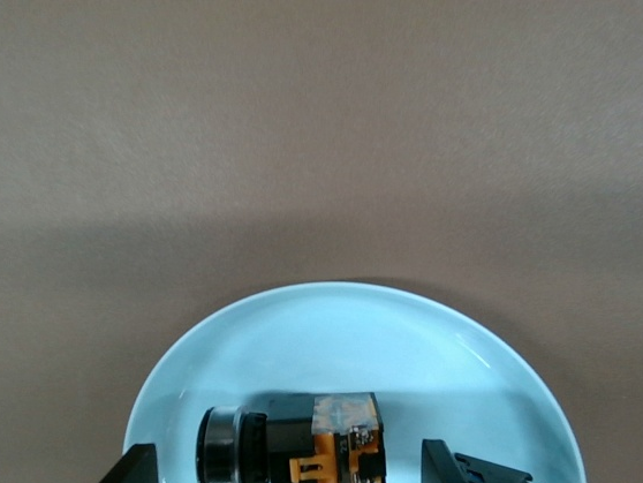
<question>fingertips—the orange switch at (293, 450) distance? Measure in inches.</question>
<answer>It measures 0.6 in.</answer>
